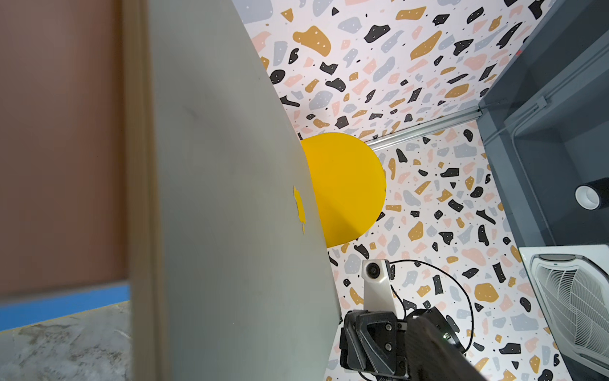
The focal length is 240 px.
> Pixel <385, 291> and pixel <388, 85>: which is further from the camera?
pixel <388, 85>
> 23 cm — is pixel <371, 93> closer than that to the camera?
no
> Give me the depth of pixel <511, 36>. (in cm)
roughly 47.5 cm
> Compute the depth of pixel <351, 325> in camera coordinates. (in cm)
roughly 27.5 cm
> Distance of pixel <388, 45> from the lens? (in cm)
roughly 43.1 cm
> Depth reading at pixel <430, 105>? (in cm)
roughly 66.0 cm
